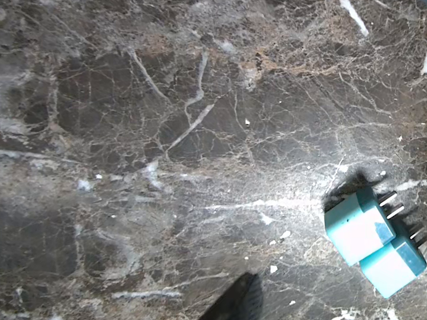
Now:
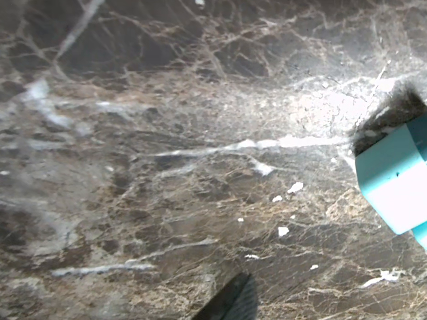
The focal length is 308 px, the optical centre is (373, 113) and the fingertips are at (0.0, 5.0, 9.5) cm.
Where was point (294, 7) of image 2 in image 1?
[295, 126]
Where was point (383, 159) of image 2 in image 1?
[339, 211]
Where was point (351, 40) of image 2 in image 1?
[324, 143]
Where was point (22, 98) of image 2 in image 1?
[142, 171]
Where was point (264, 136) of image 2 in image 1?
[270, 198]
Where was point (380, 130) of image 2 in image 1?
[340, 196]
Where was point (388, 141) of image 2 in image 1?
[344, 202]
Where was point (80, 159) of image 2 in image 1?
[159, 209]
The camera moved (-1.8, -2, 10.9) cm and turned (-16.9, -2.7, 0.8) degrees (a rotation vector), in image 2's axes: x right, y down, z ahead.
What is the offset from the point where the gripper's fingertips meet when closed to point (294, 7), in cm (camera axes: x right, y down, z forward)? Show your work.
Same point in image 1: (295, 126)
Lens distortion: small, but non-square pixels can throw off triangulation
Depth ~ 12.0 cm
Right of the camera ~ -3.1 cm
Down from the camera ~ -3.9 cm
From the fingertips = (right, down, depth) - fingertips = (-3.1, -3.9, 12.0) - (0.0, 5.0, 9.5) = (-3.1, -8.9, 2.5) cm
Between the fingers? no
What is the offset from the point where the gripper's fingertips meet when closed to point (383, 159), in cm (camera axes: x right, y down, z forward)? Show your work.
Same point in image 1: (339, 211)
Lens distortion: small, but non-square pixels can throw off triangulation
Depth ~ 14.0 cm
Right of the camera = (x - centre x) * depth / focal length = (383 - 373) * 14.0 / 308 = 0.5 cm
Down from the camera = (y - centre y) * depth / focal length = (159 - 113) * 14.0 / 308 = 2.1 cm
From the fingertips = (right, down, depth) - fingertips = (0.5, 2.1, 14.0) - (0.0, 5.0, 9.5) = (0.5, -2.9, 4.5) cm
Between the fingers? no
